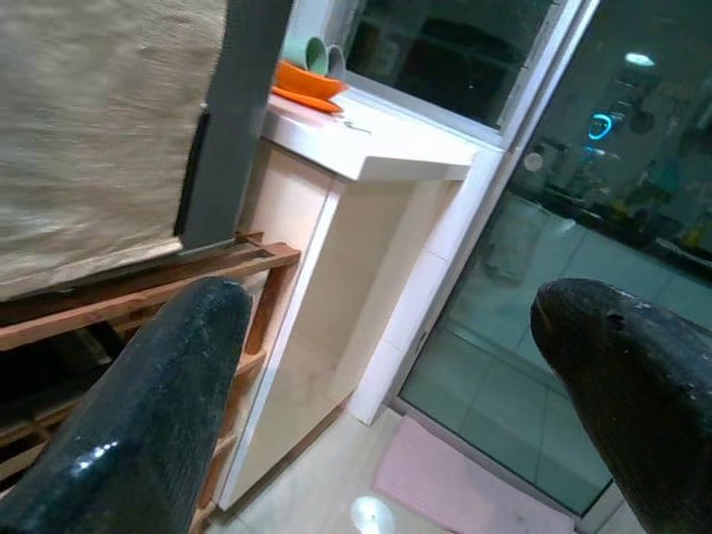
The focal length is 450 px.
Out of the point at <424, 279> and the point at <120, 55>, which one is the farther away?
Answer:
The point at <424, 279>.
Out of the point at <464, 278> and the point at <595, 427>, which one is the farther away?
Answer:
The point at <464, 278>.
Out of the point at <546, 73> and the point at <576, 379>, which one is the farther away?
Answer:
The point at <546, 73>.
depth from camera for the point at <340, 241>
Answer:
68.1cm.
In the actual world, the point at <464, 278> is how far from the point at <120, 55>?
Answer:
102.7cm.
